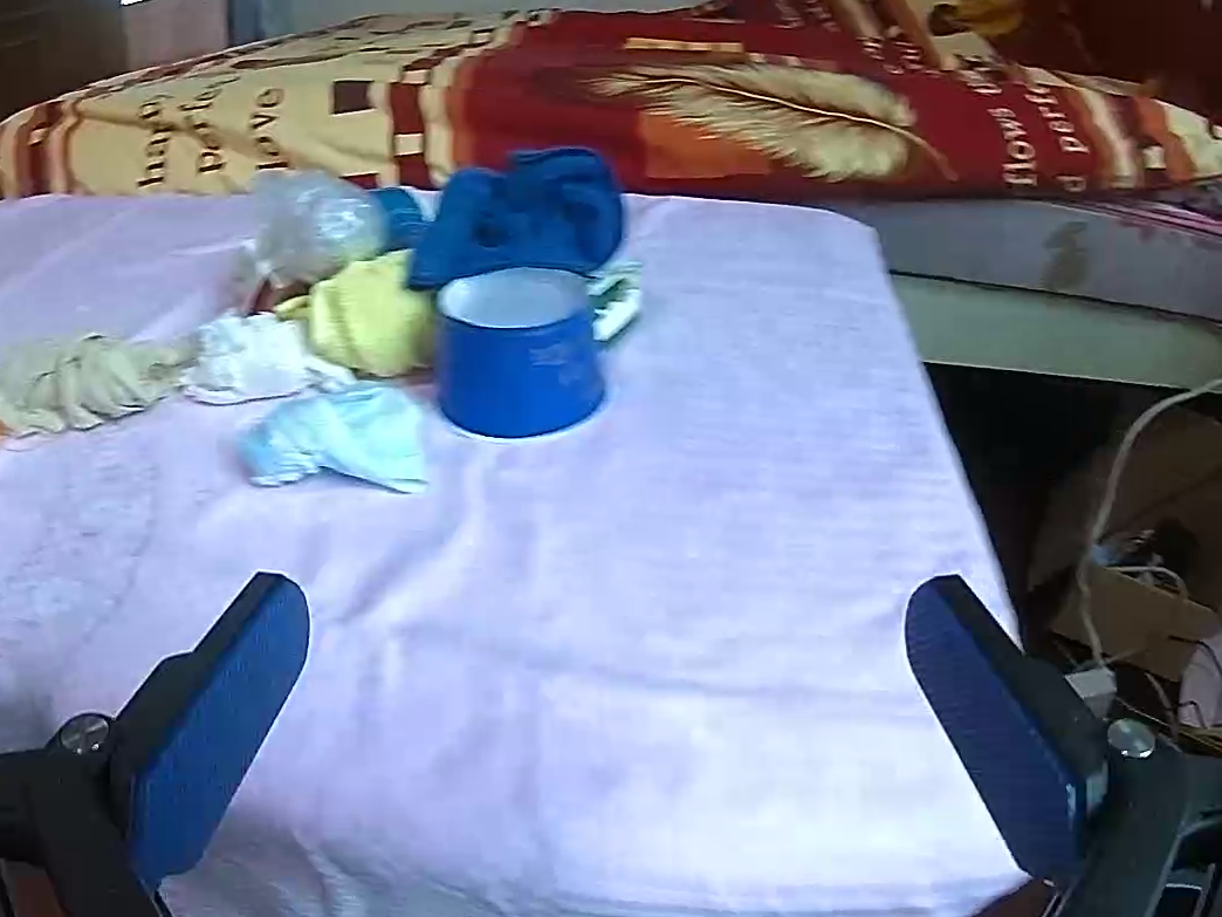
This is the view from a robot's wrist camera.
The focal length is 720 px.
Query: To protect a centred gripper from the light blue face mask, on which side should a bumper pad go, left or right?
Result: left
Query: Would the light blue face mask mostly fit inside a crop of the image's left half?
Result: yes
